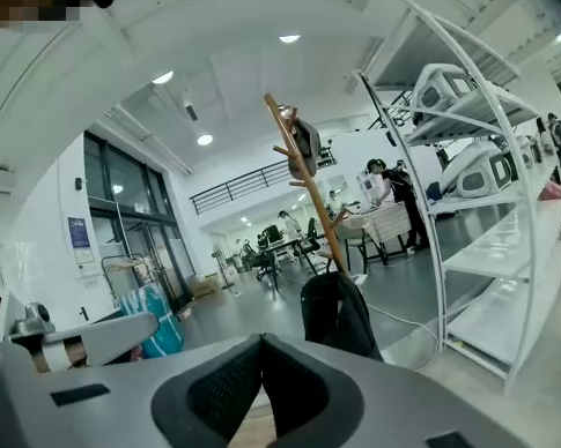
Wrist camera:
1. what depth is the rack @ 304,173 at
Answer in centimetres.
Approx. 62.7 cm.
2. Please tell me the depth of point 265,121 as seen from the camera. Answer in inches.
Approx. 230.1 in.
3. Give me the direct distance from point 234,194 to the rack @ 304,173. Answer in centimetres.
Approx. 604.1 cm.
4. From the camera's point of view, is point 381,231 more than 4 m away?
No.
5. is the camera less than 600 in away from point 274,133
Yes.
